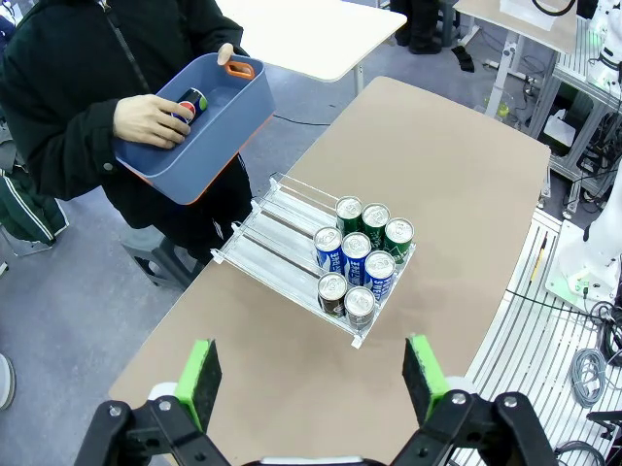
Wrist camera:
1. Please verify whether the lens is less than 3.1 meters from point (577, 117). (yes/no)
yes
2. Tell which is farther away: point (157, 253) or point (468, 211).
point (157, 253)
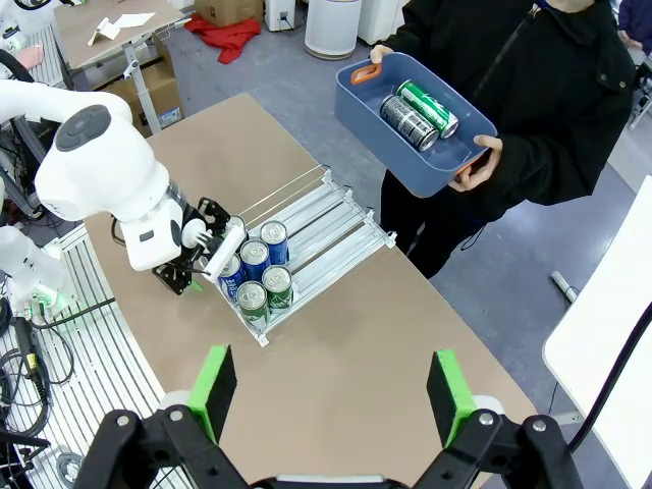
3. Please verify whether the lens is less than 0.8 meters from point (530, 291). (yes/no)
no
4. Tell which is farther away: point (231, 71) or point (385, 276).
point (231, 71)
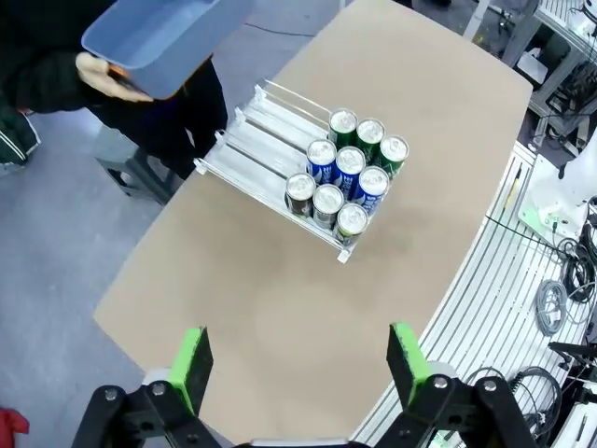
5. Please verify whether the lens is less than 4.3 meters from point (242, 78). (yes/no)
yes
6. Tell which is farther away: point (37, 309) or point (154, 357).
point (37, 309)
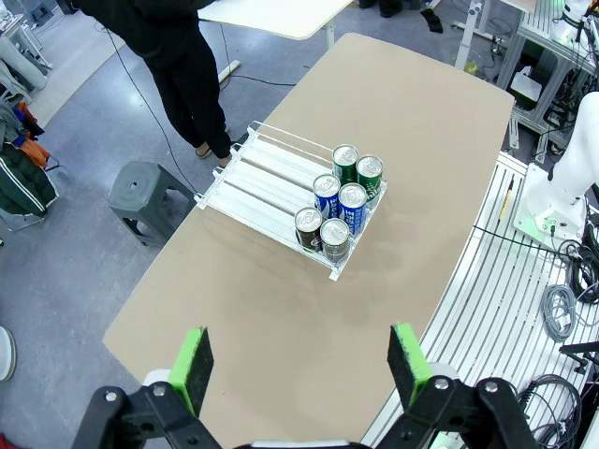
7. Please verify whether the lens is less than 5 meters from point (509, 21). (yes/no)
yes
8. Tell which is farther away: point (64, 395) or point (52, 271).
point (52, 271)
